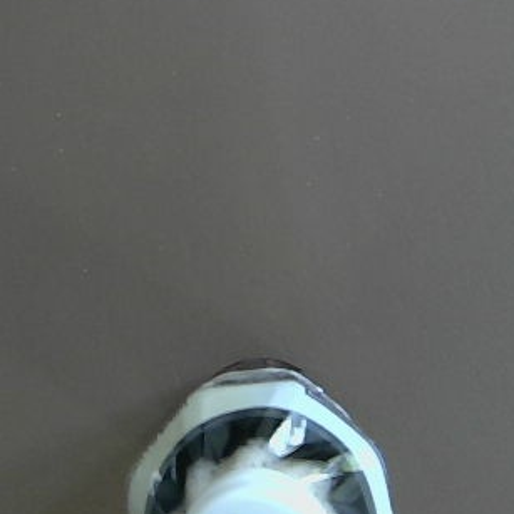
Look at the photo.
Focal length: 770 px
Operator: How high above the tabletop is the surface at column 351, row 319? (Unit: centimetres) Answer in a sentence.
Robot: Measured up from the tabletop, the surface at column 351, row 319 is at 0.0 cm.
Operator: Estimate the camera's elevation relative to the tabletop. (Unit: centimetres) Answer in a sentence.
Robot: The lens's height over the tabletop is 36.0 cm.
